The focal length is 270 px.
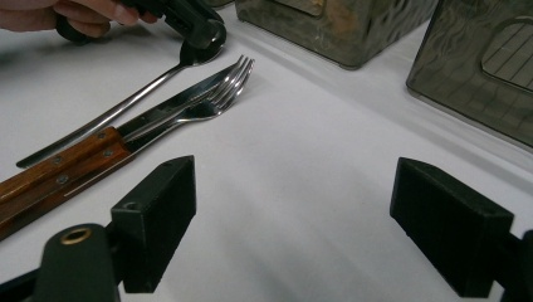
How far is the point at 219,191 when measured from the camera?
151 mm

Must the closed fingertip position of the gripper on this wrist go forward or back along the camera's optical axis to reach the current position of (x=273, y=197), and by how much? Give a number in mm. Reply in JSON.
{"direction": "forward", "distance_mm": 34}

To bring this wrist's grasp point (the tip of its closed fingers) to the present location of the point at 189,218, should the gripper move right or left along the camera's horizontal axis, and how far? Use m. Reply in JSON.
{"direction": "left", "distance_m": 0.034}

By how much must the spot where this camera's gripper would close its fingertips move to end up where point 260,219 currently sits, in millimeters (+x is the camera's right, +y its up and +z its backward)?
(-12, -28, -26)

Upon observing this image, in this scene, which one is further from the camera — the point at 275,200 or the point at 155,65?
the point at 155,65

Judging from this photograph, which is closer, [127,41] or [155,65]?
[155,65]

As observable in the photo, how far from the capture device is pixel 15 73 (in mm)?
249

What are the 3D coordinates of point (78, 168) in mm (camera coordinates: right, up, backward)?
(-108, -10, -156)

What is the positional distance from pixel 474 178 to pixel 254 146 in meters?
0.12

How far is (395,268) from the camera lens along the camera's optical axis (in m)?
0.12

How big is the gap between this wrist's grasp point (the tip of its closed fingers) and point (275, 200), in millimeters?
39

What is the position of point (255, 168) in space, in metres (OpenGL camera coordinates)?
(-0.006, -0.011, -0.159)

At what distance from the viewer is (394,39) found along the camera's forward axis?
0.751 feet

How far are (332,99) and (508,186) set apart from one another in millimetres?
110

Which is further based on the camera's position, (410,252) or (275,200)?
(275,200)

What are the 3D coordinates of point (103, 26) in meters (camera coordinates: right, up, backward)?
(-0.156, 0.119, -0.260)

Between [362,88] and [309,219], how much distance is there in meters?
0.11

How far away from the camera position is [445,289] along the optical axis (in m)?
0.11

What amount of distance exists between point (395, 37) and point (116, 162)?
0.762ft

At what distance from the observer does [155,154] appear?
0.17 metres

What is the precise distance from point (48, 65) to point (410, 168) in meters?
0.31

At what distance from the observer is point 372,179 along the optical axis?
0.15m

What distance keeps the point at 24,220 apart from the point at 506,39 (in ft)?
0.86

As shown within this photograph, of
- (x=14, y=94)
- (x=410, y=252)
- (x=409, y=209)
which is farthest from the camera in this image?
(x=14, y=94)

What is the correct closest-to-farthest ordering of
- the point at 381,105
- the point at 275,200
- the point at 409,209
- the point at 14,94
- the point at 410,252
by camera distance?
the point at 409,209 < the point at 410,252 < the point at 275,200 < the point at 381,105 < the point at 14,94

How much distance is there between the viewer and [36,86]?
0.23m

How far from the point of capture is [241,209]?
0.14 m
